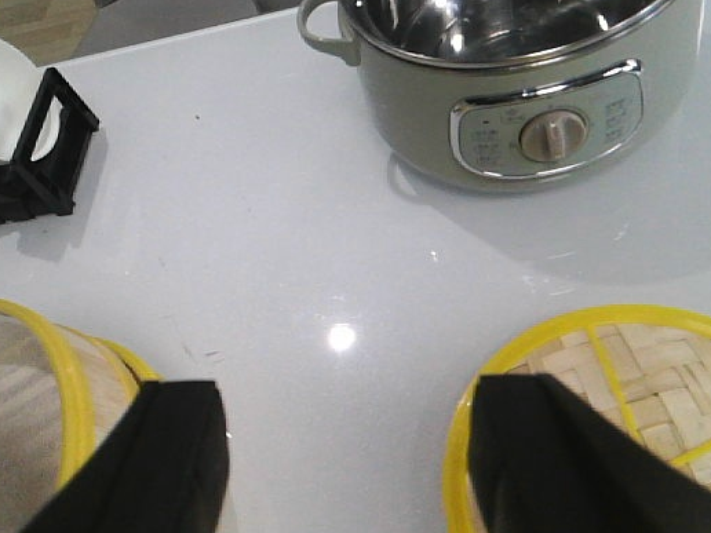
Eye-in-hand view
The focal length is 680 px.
farthest of pixel [507, 105] and pixel [364, 226]:
pixel [364, 226]
d_depth(pixel [666, 150], pixel [462, 515]) (centimeters):
11.7
more remote of pixel [185, 466] and pixel [409, 299]:
pixel [409, 299]
d(pixel [462, 515], pixel [409, 299]) (centimeters):
15.8
depth reading for pixel [323, 424] (centimeters):
46.3
